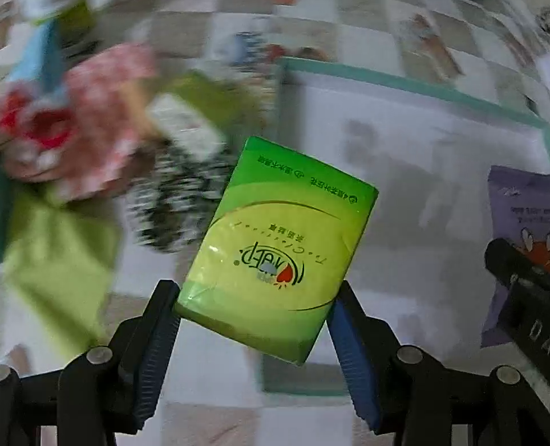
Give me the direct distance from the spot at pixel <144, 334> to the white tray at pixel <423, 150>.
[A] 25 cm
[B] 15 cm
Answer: A
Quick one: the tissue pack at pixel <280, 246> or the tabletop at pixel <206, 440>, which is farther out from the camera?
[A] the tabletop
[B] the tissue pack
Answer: A
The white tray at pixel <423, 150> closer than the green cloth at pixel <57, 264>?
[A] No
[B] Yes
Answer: A
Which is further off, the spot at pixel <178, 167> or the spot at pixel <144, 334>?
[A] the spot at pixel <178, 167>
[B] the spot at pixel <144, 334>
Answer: A
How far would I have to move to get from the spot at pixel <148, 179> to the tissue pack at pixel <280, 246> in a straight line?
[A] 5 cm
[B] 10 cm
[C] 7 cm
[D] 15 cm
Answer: D
